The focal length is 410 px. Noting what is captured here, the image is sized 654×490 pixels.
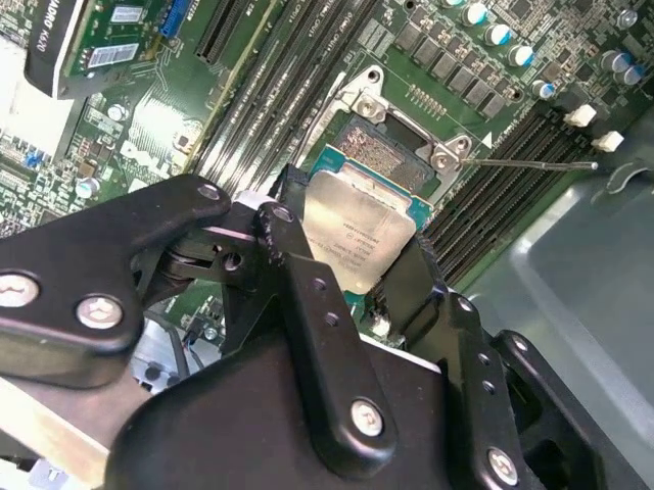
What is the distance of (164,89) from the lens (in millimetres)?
192

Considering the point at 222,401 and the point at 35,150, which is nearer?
the point at 222,401

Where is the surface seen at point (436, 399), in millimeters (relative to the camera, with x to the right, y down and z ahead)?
(23, 33, 85)

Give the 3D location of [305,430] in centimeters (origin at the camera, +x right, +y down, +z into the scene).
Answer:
(-0.3, 3.0, 6.4)

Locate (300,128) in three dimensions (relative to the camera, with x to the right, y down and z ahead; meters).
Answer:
(-0.012, -0.056, 0.199)

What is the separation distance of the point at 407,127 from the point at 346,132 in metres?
0.03

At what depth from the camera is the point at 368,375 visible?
71 mm

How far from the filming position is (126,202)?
8.7 cm

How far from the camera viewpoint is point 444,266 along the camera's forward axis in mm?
237

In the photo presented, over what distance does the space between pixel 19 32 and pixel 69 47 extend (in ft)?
0.30

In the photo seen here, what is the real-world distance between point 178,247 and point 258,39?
0.12 metres

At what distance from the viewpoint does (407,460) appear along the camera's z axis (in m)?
0.07

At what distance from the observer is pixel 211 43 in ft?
0.57

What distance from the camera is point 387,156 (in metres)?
0.20

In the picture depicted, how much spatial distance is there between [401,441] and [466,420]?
0.01 meters

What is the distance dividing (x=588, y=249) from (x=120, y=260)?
201mm

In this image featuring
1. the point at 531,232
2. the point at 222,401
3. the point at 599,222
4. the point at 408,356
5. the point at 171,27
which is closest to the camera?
the point at 222,401

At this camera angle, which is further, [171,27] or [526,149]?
[526,149]

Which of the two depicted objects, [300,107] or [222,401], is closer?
[222,401]

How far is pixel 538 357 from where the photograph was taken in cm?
11.1

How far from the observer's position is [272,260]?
9.5cm

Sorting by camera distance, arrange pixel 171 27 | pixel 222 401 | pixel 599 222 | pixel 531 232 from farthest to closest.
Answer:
pixel 531 232, pixel 599 222, pixel 171 27, pixel 222 401

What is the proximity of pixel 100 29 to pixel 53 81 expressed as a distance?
0.073ft
